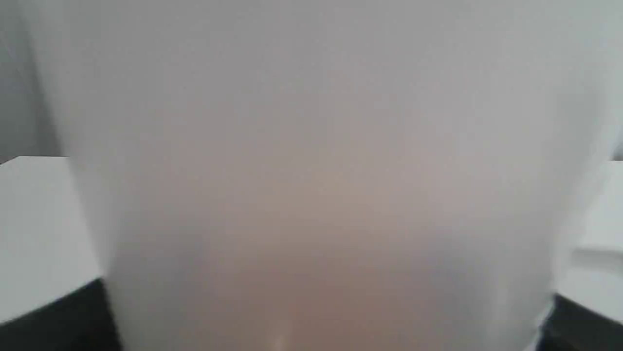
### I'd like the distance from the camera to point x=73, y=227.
0.460 m

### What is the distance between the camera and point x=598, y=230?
0.381 m

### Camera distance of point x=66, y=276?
0.373 m

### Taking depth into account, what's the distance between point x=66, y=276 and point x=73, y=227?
0.101 m

